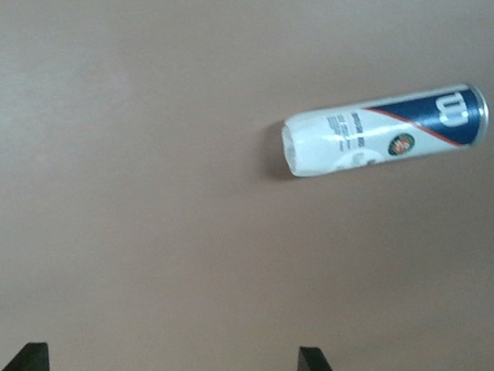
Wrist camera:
Query: Would the can @ x=441, y=120 go between two walls 5.4 centimeters apart? Yes or no?
Result: no
Query: Longest visible extent of the can @ x=441, y=120? Give it in centimetres.
Result: 22.3
Query: Guess how far the can @ x=441, y=120 is from the lens. Give it in centimetres.
Result: 46.3
